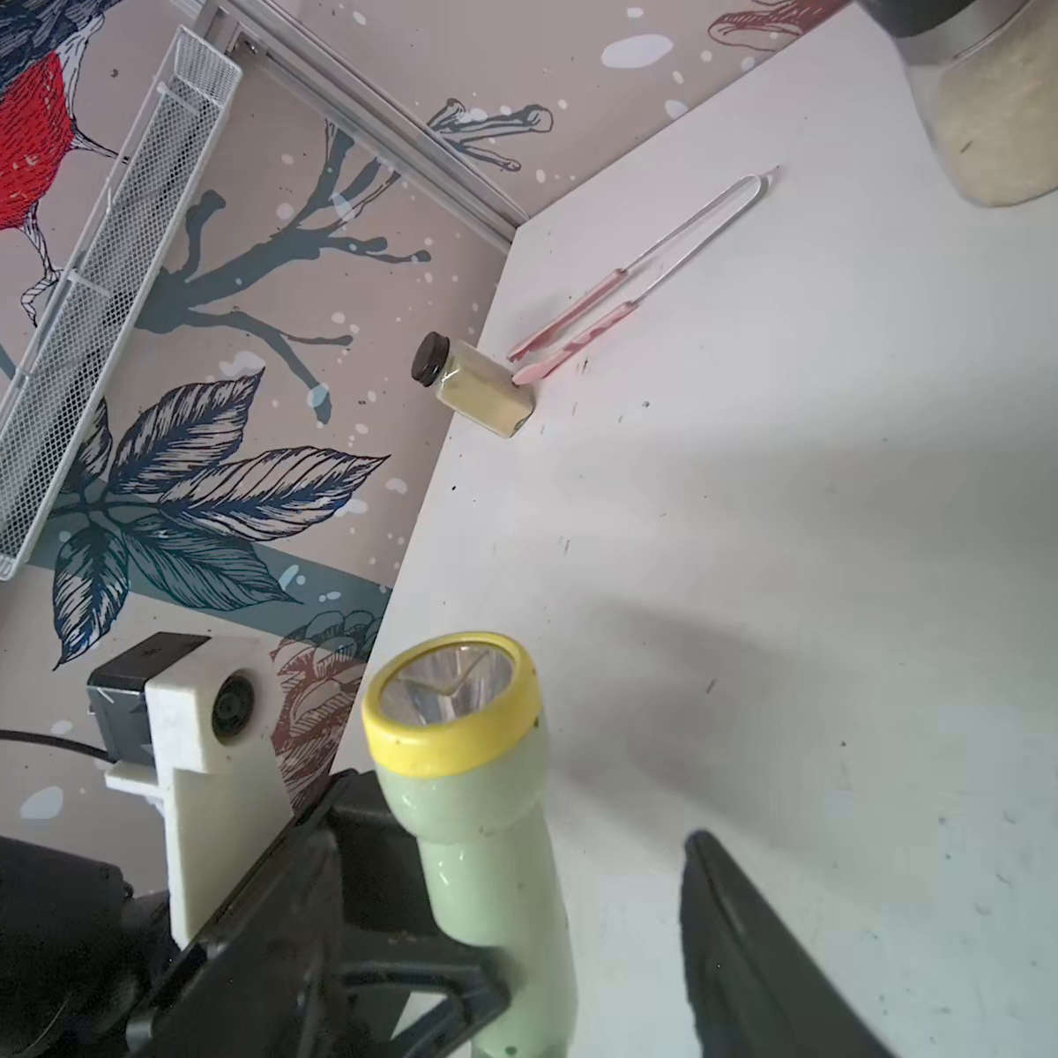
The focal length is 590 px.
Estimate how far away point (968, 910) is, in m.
0.195
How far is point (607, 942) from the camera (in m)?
0.299
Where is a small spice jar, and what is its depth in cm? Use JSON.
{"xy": [453, 368], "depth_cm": 49.9}
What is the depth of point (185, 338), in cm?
60.3
